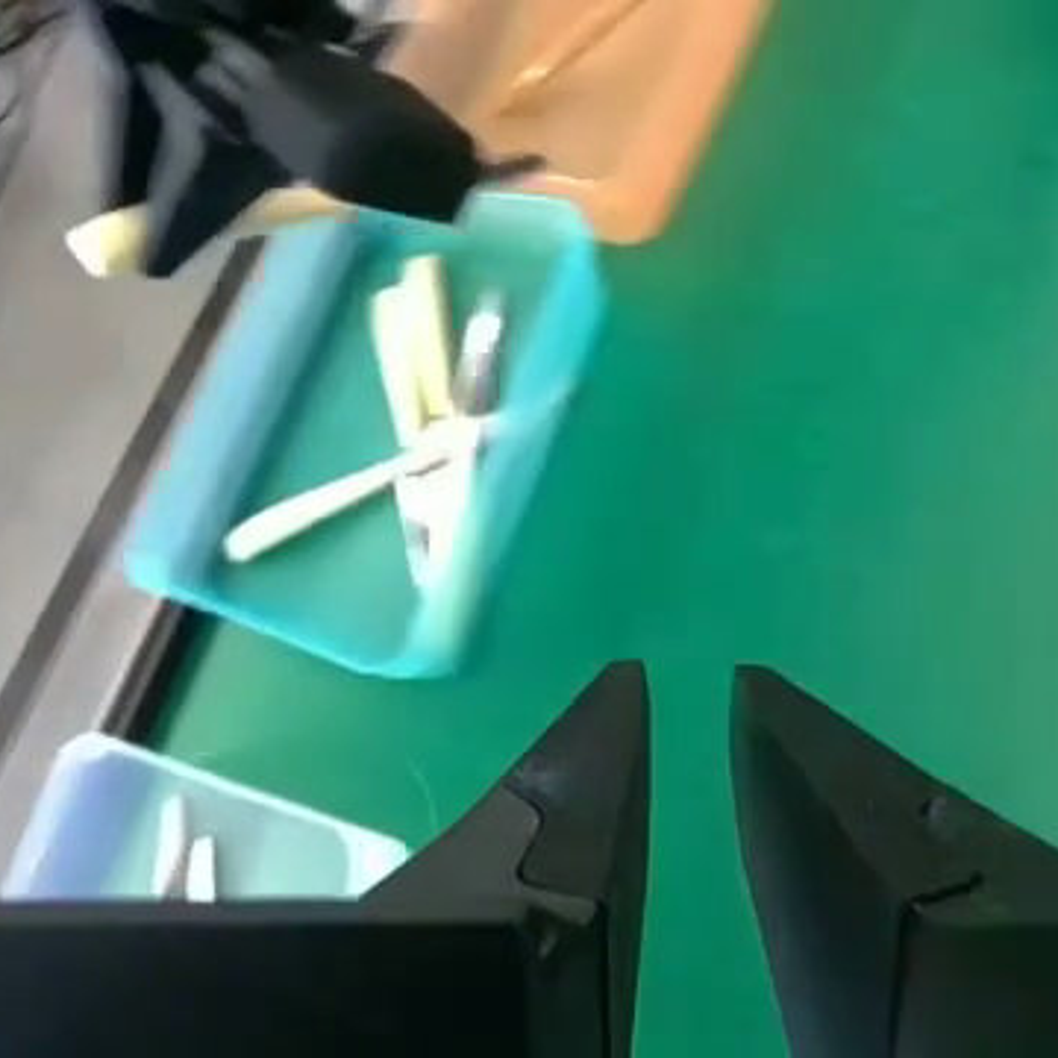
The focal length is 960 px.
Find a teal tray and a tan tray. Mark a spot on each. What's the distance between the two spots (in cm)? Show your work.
Teal tray: at (289, 424), depth: about 56.9 cm
Tan tray: at (465, 45), depth: about 59.4 cm
Offset across the image: about 26.2 cm
Depth offset = 59.4 - 56.9 = 2.5 cm
Straight-line distance = sqrt(offset across the image^2 + depth offset^2) = sqrt(26.2^2 + 2.5^2) = 26.3 cm
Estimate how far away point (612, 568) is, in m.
0.480
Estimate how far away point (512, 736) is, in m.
0.471
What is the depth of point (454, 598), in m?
0.473
